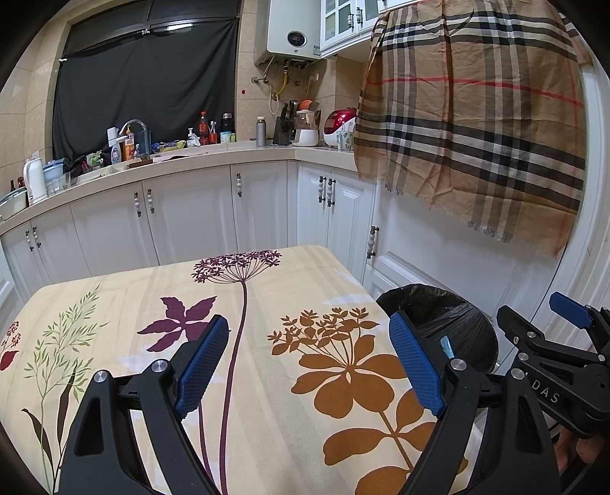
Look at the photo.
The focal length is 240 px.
1. At which pixel can you see any cabinet fronts, and how far away, in cm?
(190, 216), 101.5 cm
2. Tell me how far into the scene the spot at (402, 210) sits, measured from the camera. Report lengths in cm.
Somewhere near 63.4 cm.
3. So how far is the spot at (302, 414) from the spot at (267, 323) in cm?
approx 13.3 cm
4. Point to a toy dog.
I don't see the toy dog anywhere in the frame.
